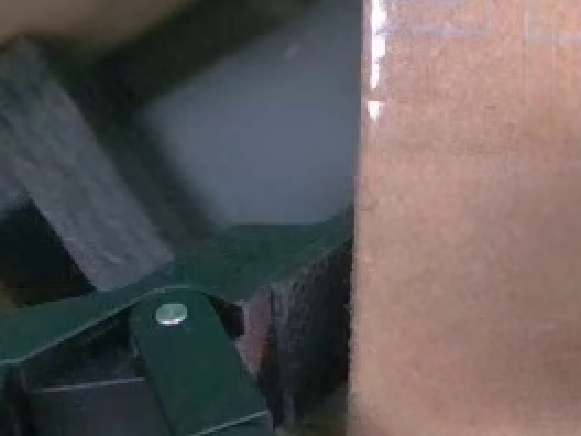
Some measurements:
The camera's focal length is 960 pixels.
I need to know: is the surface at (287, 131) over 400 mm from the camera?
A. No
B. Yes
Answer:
B
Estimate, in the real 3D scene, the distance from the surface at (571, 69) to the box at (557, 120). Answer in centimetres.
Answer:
0.7 cm
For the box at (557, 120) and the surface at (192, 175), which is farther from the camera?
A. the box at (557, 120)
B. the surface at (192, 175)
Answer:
B
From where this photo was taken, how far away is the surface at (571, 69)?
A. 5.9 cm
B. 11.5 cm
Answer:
B
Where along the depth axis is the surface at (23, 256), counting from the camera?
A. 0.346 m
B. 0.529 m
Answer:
B
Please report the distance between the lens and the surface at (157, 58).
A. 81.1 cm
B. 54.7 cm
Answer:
B
